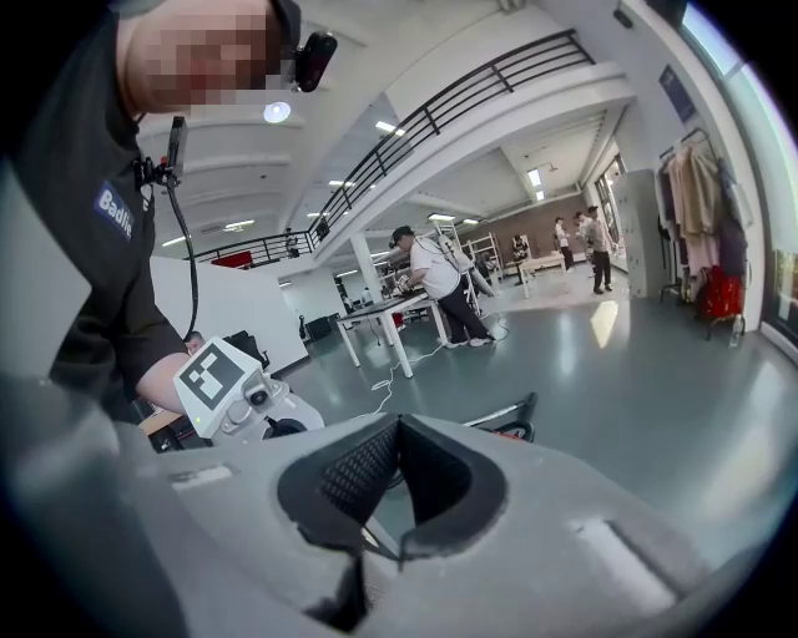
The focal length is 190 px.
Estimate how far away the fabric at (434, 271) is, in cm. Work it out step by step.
Physical span ≈ 59.3 cm
Endpoints: (413, 245), (450, 291)
Span in pixels = √((450 − 413)² + (291 − 245)²) = 59 px
Distance from the camera = focal length × physical span / span in pixels = 190 × 59.3 / 59 = 191.0 cm
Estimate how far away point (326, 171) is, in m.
4.679
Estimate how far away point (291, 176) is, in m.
4.336
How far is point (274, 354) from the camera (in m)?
3.238
